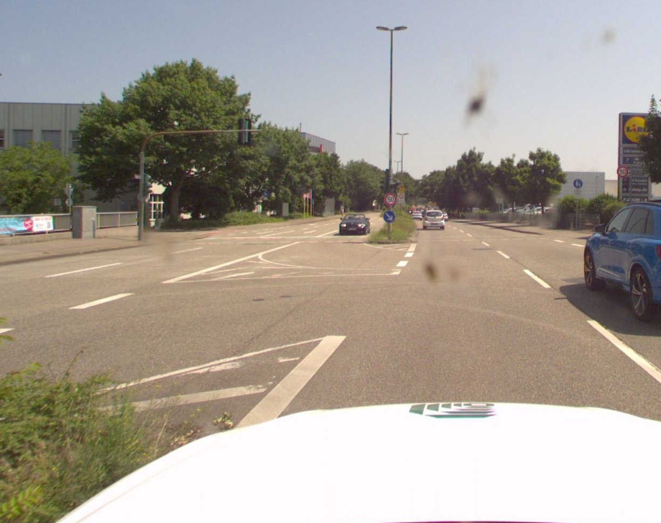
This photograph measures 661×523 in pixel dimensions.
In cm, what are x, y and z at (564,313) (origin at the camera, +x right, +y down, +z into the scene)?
(328, 76, 689)

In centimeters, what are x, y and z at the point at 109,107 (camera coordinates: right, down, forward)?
(-1877, -1366, 5018)

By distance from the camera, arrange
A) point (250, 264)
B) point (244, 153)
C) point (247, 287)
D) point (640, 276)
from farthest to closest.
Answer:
point (244, 153)
point (250, 264)
point (247, 287)
point (640, 276)

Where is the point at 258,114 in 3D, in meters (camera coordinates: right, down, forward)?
(-7.14, -15.48, 57.00)

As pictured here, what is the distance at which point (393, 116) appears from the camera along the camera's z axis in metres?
24.6

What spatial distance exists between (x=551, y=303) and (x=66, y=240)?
24739 millimetres

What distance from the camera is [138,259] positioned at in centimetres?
1893

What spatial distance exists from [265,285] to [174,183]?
43.1 metres

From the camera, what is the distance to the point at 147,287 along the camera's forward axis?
11800 millimetres

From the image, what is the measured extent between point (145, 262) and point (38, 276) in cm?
317

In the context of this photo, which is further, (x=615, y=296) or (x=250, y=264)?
(x=250, y=264)

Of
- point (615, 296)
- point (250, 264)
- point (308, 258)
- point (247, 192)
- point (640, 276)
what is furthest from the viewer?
point (247, 192)

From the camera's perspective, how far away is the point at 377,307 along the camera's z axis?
26.5 feet

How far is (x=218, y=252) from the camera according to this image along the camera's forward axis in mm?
20752

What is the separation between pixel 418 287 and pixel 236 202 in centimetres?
5786

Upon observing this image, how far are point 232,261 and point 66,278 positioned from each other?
4376 mm

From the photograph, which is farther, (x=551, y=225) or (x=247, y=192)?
(x=247, y=192)

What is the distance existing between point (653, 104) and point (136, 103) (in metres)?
42.7

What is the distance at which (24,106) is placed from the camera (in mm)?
62919

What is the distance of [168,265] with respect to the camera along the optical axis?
16551 millimetres

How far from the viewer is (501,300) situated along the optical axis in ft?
26.7

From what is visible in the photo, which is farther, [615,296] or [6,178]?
[6,178]

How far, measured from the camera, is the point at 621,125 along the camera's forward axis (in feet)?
98.5
